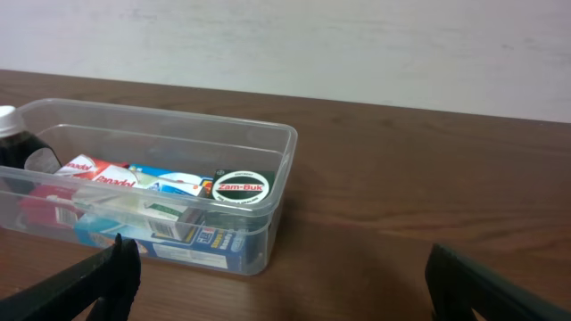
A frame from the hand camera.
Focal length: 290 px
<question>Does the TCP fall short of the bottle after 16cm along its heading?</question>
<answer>Yes.</answer>
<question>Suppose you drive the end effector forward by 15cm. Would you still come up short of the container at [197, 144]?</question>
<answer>Yes.</answer>
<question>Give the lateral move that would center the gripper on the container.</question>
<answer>Left 10.4cm.</answer>
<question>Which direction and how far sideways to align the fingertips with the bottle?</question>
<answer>Left 27.0cm.</answer>
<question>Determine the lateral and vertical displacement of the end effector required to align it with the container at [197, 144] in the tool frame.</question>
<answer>Left 10.4cm, down 5.7cm.</answer>
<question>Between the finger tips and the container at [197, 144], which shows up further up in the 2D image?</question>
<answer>The container at [197, 144].</answer>
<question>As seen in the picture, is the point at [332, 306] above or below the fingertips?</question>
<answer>Below.</answer>
